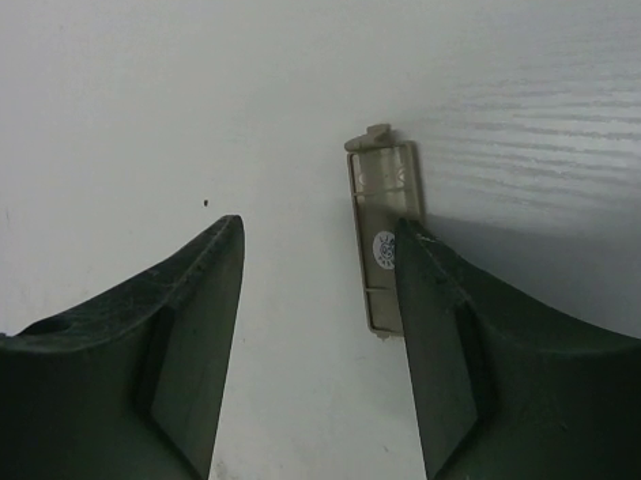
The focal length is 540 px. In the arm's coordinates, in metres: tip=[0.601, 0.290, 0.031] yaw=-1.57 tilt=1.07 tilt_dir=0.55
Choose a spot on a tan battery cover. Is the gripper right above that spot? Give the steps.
Tan battery cover: pixel (383, 233)
Spot straight below the gripper: (355, 224)
Gap right in the image ≈ 0.010 m
Gap up in the image ≈ -0.001 m
Image right, in the arm's axes = (cos(yaw), sin(yaw)) = (cos(-1.57), sin(-1.57)) = (0.001, -1.000)
Image up, in the arm's axes = (-sin(yaw), cos(yaw)) = (1.000, 0.001)
Move = gap right * image right + gap up * image up = 0.010 * (0.001, -1.000) + (-0.001) * (1.000, 0.001) = (-0.001, -0.010) m
New position = tip + move = (0.601, 0.290) + (-0.001, -0.010) = (0.600, 0.280) m
Distance to move = sqrt((-0.001)^2 + (-0.010)^2) = 0.010 m
Lined up (within 0.02 m)? 0.010 < 0.02, so yes
